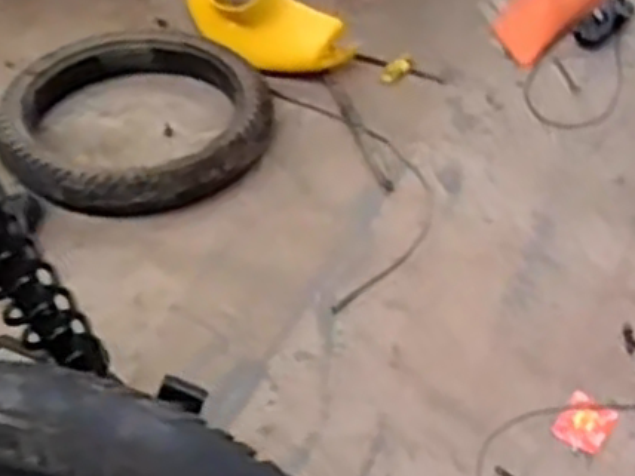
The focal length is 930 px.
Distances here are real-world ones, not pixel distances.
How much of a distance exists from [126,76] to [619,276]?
77.2 cm

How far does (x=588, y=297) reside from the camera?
1126 millimetres

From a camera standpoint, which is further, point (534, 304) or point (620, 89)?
point (620, 89)

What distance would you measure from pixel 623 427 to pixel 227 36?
0.816m

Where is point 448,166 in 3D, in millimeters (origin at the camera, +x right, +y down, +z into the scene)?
(182, -99, 1289)

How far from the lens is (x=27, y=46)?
57.54 inches

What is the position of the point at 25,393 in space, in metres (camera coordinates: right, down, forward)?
(-0.163, 0.087, 0.528)

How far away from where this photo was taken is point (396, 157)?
1.283m

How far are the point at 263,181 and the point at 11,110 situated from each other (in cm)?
35.0

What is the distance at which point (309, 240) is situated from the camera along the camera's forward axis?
1.164 meters

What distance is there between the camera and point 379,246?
1.156 m

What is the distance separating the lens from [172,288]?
112.5cm

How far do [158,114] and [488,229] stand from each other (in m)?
0.510

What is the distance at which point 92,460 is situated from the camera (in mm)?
516

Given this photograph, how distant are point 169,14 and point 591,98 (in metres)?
0.691

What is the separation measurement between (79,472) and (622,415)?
662mm

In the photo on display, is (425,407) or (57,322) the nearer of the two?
(57,322)

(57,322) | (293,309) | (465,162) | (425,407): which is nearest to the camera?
(57,322)

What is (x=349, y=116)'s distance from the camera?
53.19 inches

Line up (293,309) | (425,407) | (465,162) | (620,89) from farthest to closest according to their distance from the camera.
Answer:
(620,89)
(465,162)
(293,309)
(425,407)

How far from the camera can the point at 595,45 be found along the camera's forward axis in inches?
59.10

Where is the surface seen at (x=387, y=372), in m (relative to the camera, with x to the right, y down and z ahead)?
(0.078, 0.148, 1.025)

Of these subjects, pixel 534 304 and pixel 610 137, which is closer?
pixel 534 304
